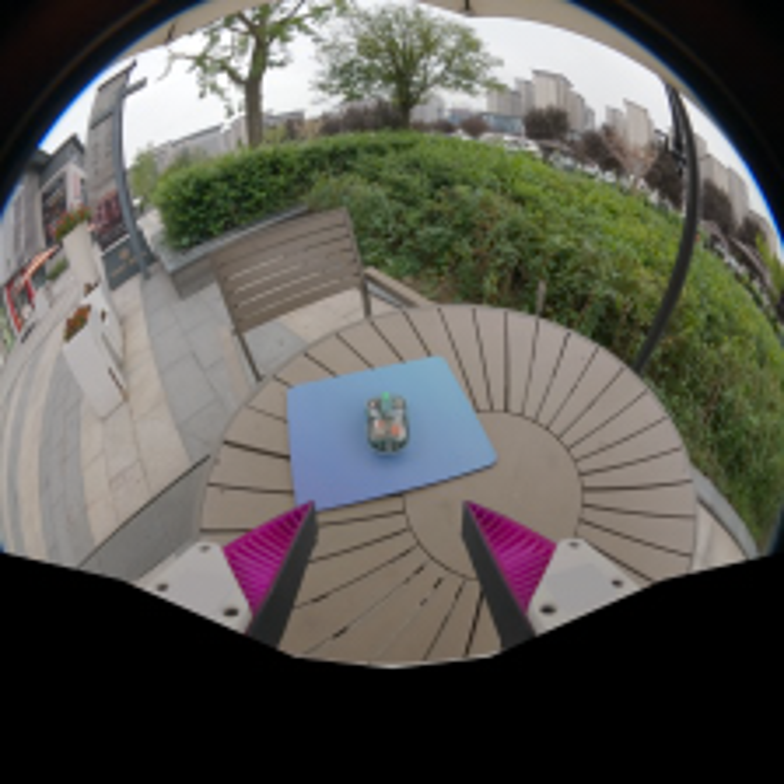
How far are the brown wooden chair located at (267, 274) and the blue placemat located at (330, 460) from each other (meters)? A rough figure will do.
0.72 meters.
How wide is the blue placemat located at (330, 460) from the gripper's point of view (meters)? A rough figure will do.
0.26 meters.
